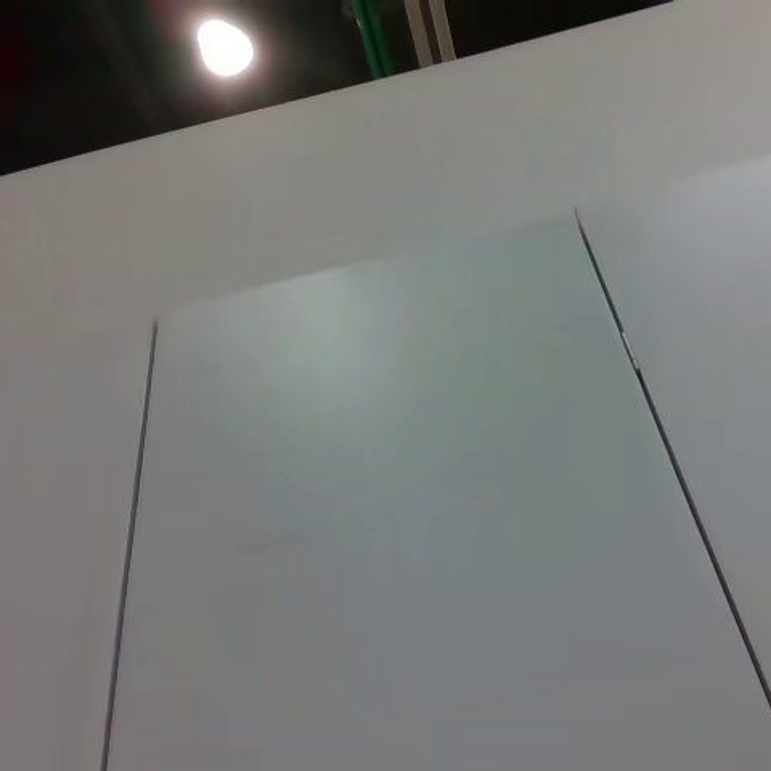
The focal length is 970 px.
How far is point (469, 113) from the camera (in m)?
1.08
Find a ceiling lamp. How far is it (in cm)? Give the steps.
Position in the image: (225, 48)
Opposite edges: (201, 57), (246, 35)
Size in the image = √((246 - 201)² + (57 - 35)²) = 50 px
Real size ≈ 14.9 cm
Distance = focal length · real size / size in the image = 970 · 14.9 / 50 = 289.1 cm
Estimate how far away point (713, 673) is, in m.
0.57
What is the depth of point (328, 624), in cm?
64.3
